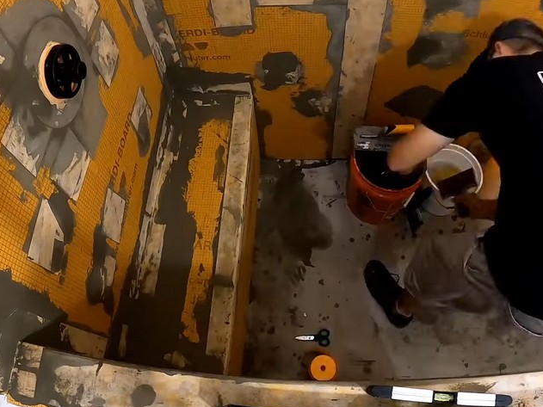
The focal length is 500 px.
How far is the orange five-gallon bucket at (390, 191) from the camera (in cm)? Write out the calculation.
Opposite edges: (346, 182), (423, 182)
True span ≈ 27.4 cm
Span in pixels = 423 − 346 = 77 px
Distance from the camera = focal length × true span ÷ span in pixels = 500 × 27.4 ÷ 77 = 177.9 cm
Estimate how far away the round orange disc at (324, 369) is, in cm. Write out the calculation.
Opposite edges: (308, 367), (337, 367)
True span ≈ 10.2 cm
Span in pixels = 337 − 308 = 29 px
Distance from the camera = focal length × true span ÷ span in pixels = 500 × 10.2 ÷ 29 = 175.9 cm
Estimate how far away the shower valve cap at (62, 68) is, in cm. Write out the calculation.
Opposite edges: (65, 43), (65, 99)
True span ≈ 11.6 cm
Span in pixels = 99 − 43 = 56 px
Distance from the camera = focal length × true span ÷ span in pixels = 500 × 11.6 ÷ 56 = 103.6 cm
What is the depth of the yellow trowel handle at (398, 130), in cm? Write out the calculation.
Opposite edges: (384, 130), (414, 129)
True span ≈ 10.6 cm
Span in pixels = √((414 − 384)² + (130 − 129)²) = 30 px
Distance from the camera = focal length × true span ÷ span in pixels = 500 × 10.6 ÷ 30 = 176.7 cm
